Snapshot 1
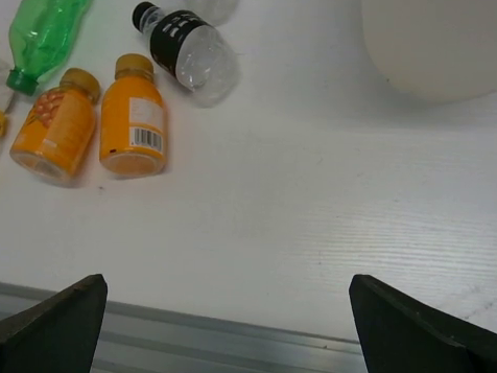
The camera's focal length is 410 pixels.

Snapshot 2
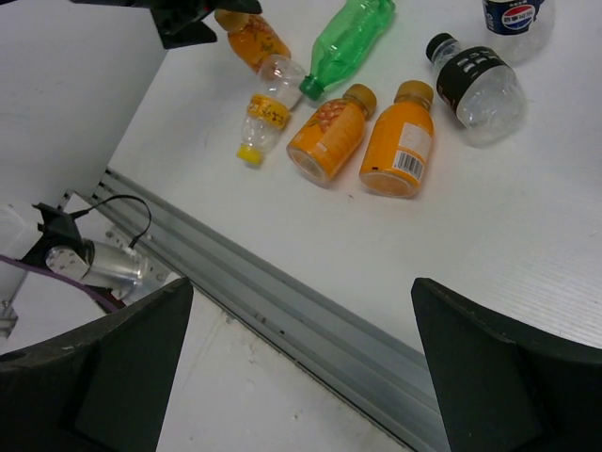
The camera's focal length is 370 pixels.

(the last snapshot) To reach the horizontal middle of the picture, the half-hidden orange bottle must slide left.
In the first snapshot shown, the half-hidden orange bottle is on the left.
